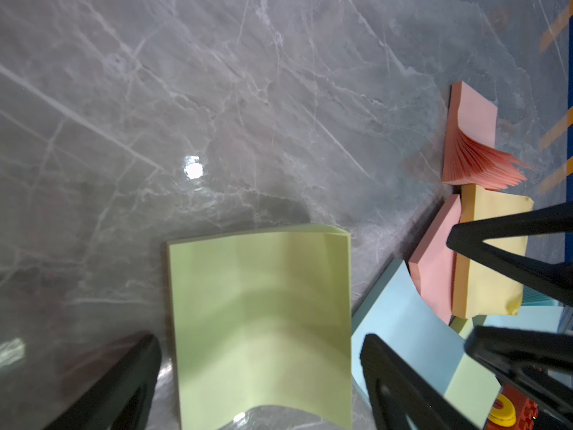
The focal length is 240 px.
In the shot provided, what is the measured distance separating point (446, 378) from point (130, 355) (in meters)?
0.20

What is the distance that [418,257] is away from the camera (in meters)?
0.18

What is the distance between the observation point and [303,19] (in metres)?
0.12

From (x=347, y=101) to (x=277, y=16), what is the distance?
5.8 cm

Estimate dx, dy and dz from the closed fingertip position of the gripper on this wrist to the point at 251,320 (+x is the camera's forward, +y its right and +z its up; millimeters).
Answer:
(10, -6, 6)

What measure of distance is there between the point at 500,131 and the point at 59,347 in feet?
1.27

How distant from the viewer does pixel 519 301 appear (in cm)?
24.1

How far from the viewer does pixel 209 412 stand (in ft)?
0.34

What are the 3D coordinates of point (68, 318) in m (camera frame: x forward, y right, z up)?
(0.076, -0.076, -0.034)

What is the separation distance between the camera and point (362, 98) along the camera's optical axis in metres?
0.15

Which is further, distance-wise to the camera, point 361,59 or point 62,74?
point 361,59

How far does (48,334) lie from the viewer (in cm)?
7.3

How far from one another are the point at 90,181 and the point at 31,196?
16 millimetres

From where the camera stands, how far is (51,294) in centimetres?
7.3

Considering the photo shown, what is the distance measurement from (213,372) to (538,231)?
167 millimetres

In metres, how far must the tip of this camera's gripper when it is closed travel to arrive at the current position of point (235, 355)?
0.02

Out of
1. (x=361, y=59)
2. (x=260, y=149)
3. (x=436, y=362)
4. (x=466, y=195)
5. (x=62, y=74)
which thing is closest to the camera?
(x=62, y=74)

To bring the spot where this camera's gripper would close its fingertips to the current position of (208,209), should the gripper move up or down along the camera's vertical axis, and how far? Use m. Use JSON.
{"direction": "up", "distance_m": 0.051}

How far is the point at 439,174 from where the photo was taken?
0.702ft

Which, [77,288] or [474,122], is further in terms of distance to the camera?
[474,122]

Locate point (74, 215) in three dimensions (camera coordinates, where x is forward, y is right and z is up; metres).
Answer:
(0.075, -0.073, 0.000)

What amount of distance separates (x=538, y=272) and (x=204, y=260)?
177 mm

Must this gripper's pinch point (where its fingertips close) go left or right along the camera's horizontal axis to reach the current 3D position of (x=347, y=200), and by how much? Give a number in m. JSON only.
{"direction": "right", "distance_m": 0.047}

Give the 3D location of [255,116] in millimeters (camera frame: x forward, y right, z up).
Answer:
(112, -15, 44)

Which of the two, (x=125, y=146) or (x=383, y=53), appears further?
(x=383, y=53)

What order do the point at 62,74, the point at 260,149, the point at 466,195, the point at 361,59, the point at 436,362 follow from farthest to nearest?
the point at 466,195 > the point at 436,362 > the point at 361,59 > the point at 260,149 > the point at 62,74

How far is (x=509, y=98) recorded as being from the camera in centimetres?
28.7
